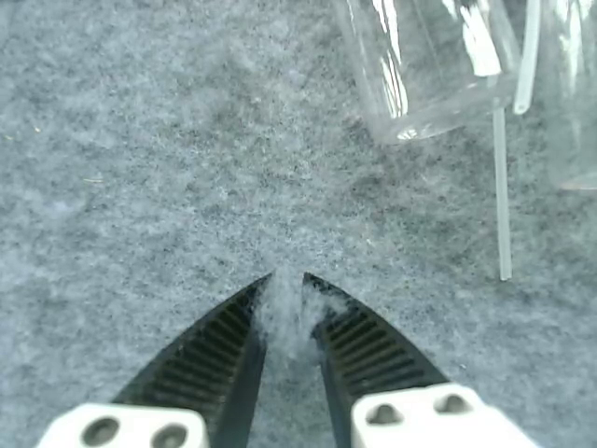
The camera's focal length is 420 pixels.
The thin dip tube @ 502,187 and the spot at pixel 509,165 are 7 mm apart.
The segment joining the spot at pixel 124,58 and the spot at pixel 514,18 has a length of 131 mm.
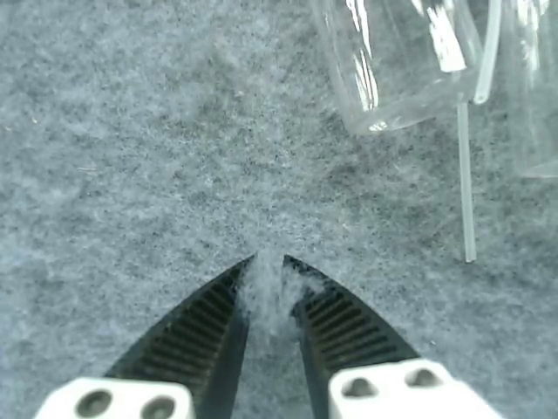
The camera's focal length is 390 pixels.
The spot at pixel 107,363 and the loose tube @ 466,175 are 140 mm apart.
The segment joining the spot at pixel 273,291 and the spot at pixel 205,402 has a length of 49 mm.
